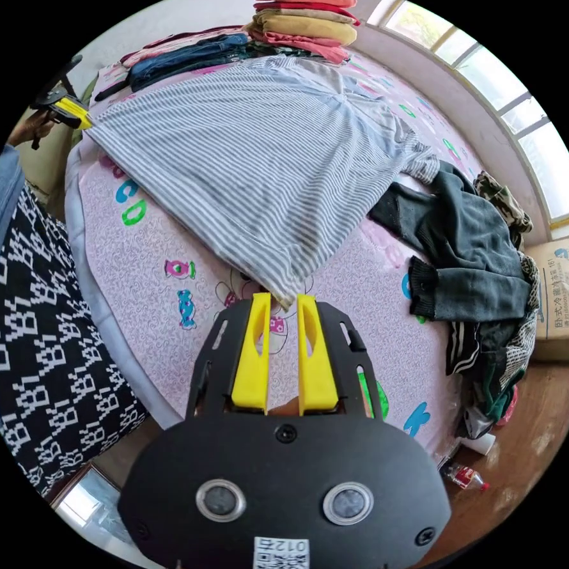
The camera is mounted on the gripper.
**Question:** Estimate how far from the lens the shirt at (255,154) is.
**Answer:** About 23.9 cm from the camera.

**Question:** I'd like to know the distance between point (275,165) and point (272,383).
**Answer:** About 30.9 cm apart.

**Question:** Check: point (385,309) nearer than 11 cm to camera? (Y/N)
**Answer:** N

